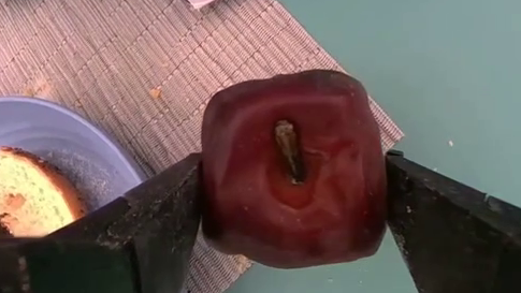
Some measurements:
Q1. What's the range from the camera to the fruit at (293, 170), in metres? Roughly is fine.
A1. 0.09 m

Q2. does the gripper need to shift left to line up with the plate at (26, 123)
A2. Yes

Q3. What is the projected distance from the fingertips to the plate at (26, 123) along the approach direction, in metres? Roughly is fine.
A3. 0.07 m

